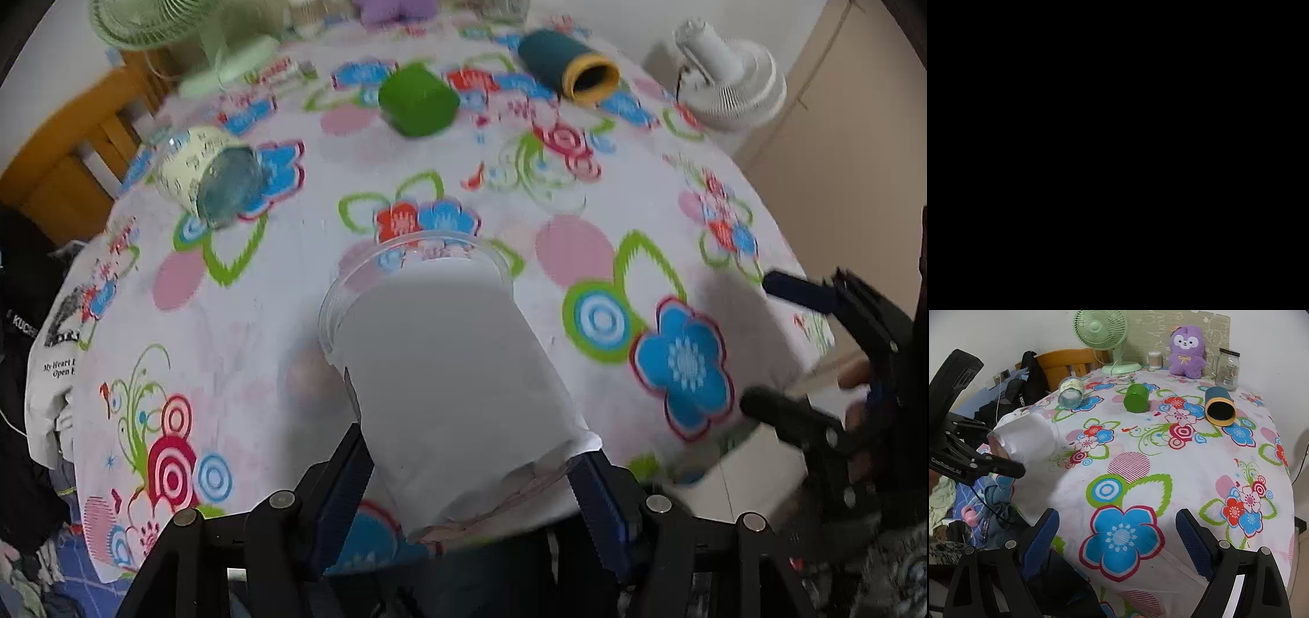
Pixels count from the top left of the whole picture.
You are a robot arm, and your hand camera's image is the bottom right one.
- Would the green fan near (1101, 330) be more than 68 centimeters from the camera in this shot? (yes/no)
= no
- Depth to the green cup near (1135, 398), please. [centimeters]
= 30.6
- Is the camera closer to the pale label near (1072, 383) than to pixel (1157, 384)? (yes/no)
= yes
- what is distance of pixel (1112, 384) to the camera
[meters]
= 0.482
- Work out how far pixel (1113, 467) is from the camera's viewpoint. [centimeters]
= 23.4
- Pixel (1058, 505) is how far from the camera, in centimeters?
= 19.7
